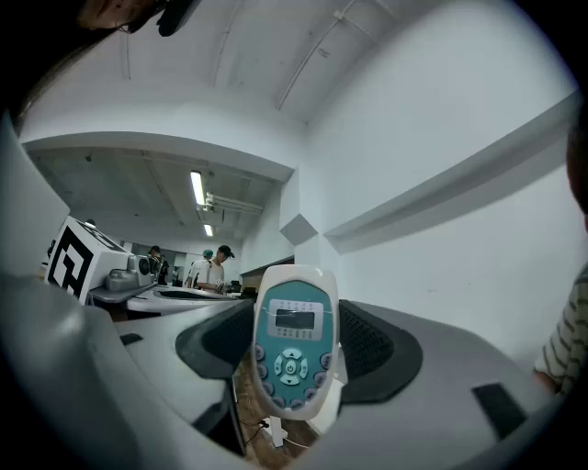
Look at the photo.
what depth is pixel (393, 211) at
It's 685 millimeters away.
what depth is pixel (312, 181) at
It's 1183 millimeters away.
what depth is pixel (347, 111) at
It's 904 millimeters away.
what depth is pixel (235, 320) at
It's 68 millimeters away.
